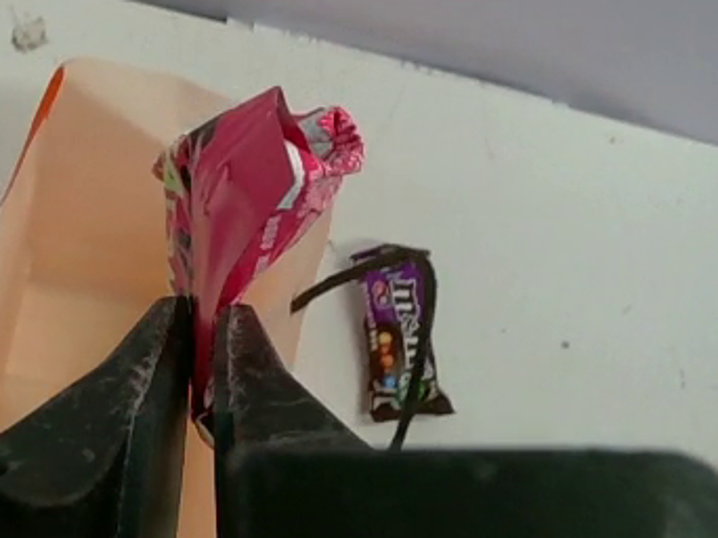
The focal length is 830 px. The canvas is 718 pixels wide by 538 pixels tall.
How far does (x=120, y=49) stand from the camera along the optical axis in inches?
23.31

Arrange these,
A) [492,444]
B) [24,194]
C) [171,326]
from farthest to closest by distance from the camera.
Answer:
[492,444] > [24,194] > [171,326]

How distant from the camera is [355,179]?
64.4 cm

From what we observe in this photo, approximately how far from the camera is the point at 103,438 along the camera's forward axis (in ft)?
0.271

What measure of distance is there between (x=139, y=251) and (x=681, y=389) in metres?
0.472

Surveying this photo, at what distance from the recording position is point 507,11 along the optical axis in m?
0.644

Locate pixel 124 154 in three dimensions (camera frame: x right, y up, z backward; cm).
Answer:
(-9.9, 4.8, -33.9)

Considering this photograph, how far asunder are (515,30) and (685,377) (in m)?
0.314

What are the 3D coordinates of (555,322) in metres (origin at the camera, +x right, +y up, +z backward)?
(0.152, -0.041, -0.682)

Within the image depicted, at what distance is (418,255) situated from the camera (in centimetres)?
62.0

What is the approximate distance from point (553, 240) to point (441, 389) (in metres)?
0.173

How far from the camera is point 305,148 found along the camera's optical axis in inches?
5.94

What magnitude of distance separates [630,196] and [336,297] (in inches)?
12.05

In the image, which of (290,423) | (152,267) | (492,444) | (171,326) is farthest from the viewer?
(492,444)

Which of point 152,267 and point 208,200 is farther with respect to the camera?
point 152,267

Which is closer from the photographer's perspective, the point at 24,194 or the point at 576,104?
the point at 24,194

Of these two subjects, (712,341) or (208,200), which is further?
(712,341)

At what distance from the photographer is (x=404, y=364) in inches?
23.09

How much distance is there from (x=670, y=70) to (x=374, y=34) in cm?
24.9

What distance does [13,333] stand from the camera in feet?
1.607

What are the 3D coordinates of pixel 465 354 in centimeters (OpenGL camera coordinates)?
(7.7, -6.3, -63.8)

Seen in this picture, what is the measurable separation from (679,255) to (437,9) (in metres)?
0.309

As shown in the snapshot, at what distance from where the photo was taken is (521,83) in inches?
29.11
